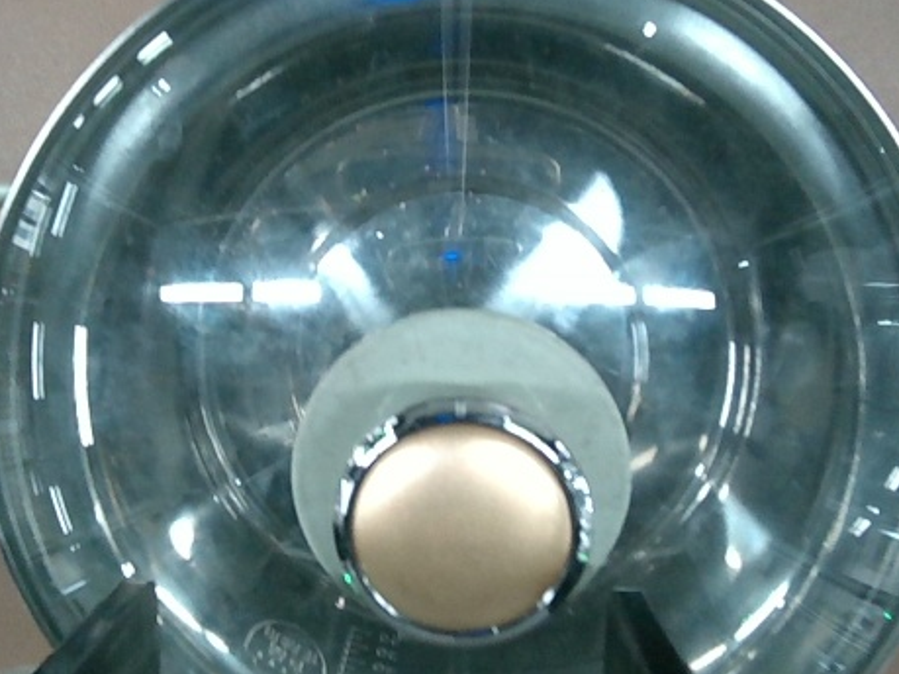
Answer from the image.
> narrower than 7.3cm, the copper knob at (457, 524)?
yes
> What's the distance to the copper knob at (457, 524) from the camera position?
Around 5.0in.
